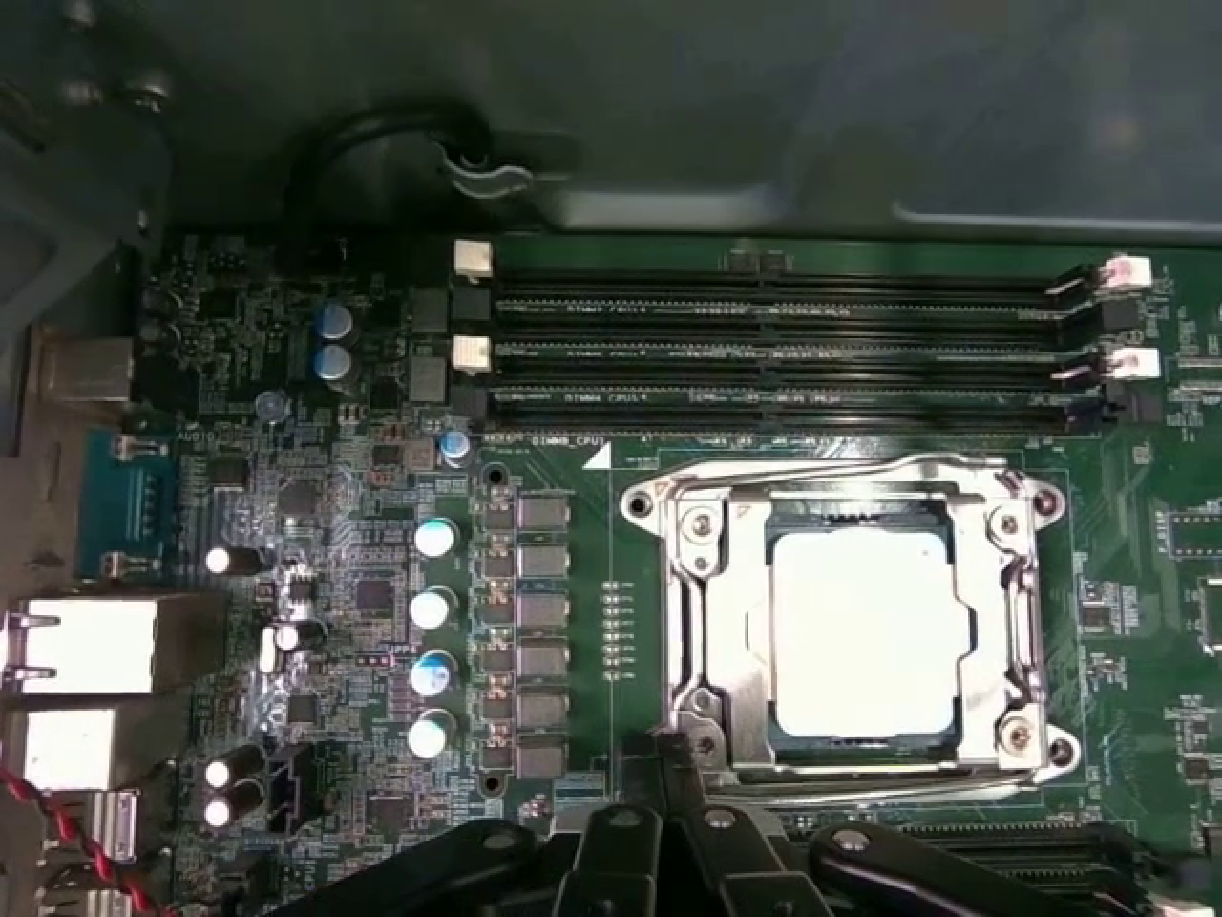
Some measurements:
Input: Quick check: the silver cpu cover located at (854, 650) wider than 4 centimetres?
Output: yes
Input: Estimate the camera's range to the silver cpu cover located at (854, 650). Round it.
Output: roughly 0.16 metres
